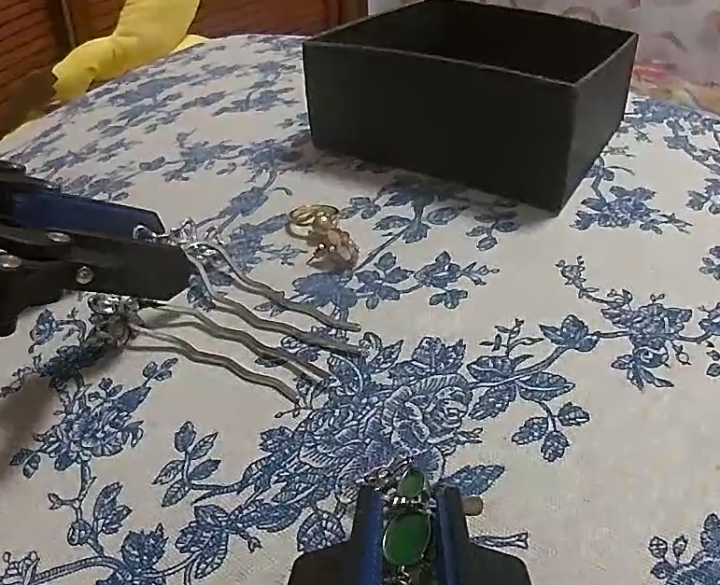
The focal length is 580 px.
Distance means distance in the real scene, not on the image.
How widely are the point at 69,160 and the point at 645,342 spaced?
0.32 metres

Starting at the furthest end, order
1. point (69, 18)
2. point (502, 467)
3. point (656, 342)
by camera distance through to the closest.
point (69, 18) → point (656, 342) → point (502, 467)

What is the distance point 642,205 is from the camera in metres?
0.23

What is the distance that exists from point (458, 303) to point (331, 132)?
125 mm

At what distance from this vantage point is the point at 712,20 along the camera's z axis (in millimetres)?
1561

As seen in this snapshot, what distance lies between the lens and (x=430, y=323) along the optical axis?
0.18 metres

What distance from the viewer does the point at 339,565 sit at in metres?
0.09

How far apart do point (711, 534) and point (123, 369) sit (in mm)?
179

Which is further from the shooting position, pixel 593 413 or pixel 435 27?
pixel 435 27

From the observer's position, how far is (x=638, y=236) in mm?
213

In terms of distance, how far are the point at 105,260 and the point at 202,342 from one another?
0.04 m

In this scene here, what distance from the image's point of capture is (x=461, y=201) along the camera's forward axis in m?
0.24

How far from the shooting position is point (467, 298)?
189 millimetres

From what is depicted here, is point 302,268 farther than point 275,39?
No

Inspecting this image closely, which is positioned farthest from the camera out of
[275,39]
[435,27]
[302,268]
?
[275,39]

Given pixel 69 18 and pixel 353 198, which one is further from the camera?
pixel 69 18

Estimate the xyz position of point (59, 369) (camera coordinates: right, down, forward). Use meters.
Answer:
(-0.104, 0.024, 0.178)

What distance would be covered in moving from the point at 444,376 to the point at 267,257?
3.44 inches

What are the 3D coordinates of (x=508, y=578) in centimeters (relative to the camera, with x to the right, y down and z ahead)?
(2.4, 4.7, 8.5)

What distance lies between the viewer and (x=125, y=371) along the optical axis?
17.5 cm

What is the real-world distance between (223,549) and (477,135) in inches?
7.06

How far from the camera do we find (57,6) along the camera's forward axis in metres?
0.79

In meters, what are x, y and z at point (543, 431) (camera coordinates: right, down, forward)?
(0.049, 0.037, 0.146)
